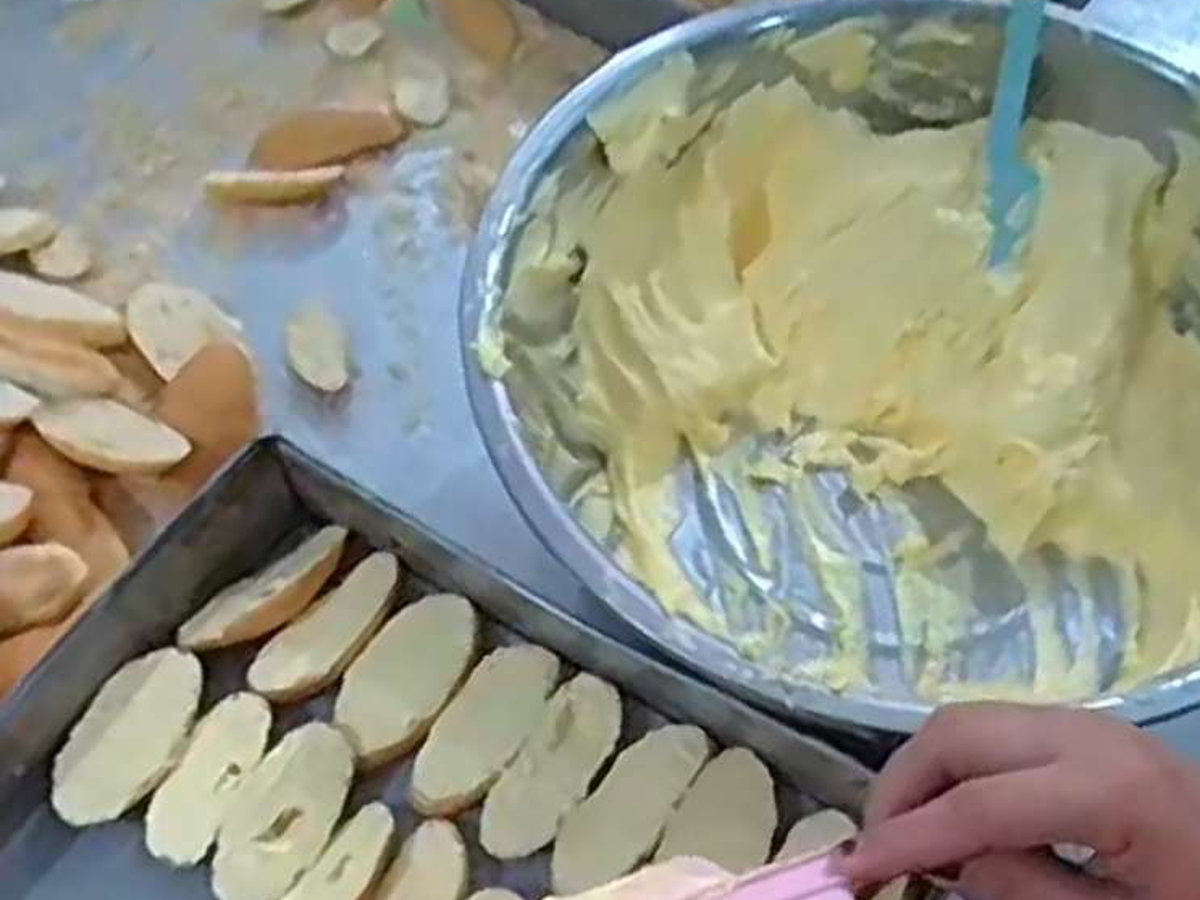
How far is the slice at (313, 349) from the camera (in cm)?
63.1
